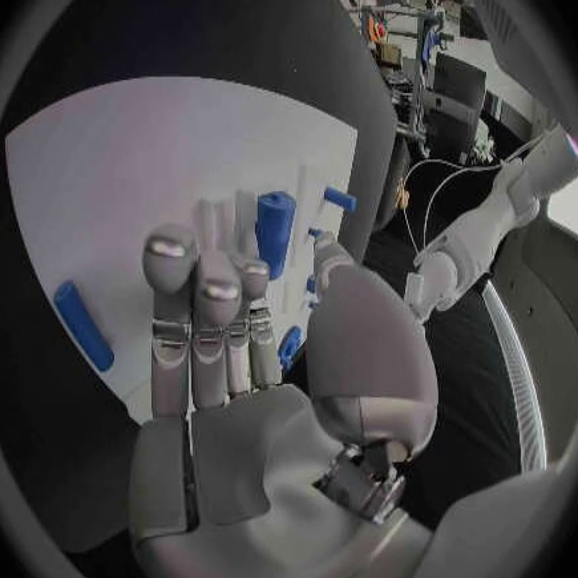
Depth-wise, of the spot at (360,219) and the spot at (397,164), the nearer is the spot at (360,219).
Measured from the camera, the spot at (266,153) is 133 mm away.
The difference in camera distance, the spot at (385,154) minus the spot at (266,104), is 339 mm.
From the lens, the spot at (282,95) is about 118 mm away.
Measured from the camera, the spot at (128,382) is 104 mm away.
